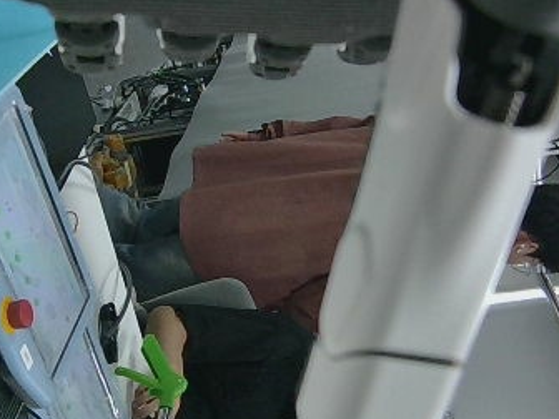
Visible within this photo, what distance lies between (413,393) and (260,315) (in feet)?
5.197

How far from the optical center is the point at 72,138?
1.110 m

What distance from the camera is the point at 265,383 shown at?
1759 mm

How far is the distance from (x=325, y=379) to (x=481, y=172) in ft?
0.289

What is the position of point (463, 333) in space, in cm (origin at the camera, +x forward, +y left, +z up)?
(20.4, -4.7, -3.2)

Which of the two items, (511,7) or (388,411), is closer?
(511,7)

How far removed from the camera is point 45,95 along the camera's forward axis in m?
1.042

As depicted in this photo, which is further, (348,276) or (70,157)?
(70,157)

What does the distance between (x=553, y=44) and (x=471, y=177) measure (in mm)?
54

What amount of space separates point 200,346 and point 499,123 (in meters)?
1.610

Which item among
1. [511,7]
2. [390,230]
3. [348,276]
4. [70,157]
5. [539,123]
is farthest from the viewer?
[70,157]

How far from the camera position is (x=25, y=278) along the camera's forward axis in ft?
2.541

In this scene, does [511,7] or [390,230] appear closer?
[511,7]

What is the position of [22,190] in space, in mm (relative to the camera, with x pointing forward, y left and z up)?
(797, 273, 20)

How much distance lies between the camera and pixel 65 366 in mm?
836

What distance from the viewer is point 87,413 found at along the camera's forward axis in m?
1.023

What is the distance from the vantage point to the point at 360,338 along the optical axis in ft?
0.683

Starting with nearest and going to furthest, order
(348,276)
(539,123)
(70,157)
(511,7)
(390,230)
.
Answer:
1. (511,7)
2. (539,123)
3. (390,230)
4. (348,276)
5. (70,157)

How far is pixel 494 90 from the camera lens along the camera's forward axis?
0.154 meters

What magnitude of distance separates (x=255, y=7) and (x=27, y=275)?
710 mm

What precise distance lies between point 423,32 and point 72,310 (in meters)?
0.806

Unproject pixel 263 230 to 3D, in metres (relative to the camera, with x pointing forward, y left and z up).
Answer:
(1.871, 0.039, -0.051)

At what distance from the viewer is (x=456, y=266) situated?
0.609 feet
